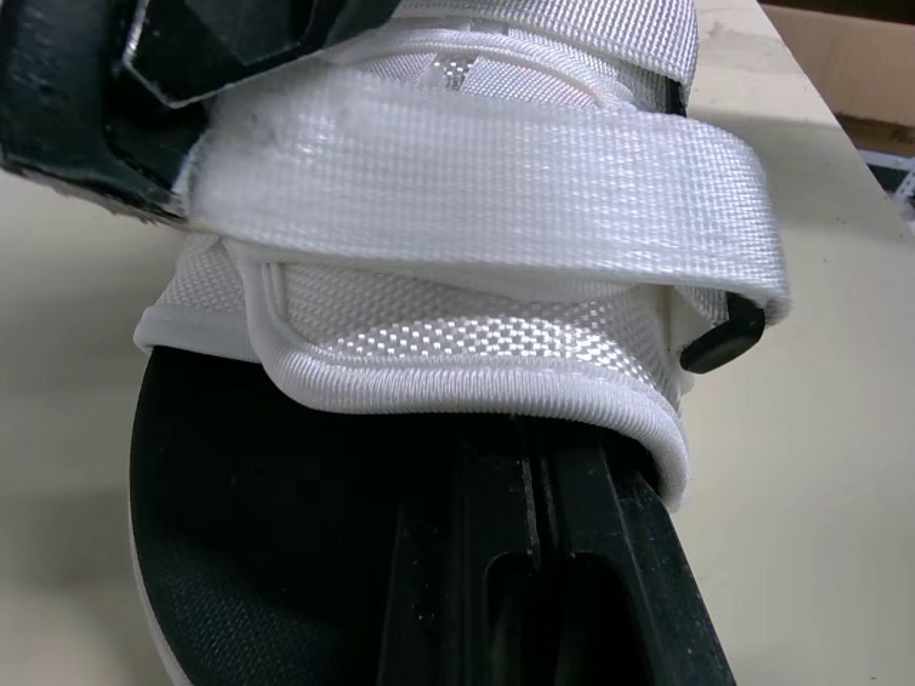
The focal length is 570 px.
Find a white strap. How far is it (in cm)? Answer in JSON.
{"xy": [332, 165], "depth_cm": 6.4}
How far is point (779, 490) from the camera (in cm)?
11.3
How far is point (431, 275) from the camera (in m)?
0.064
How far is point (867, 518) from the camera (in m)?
0.111
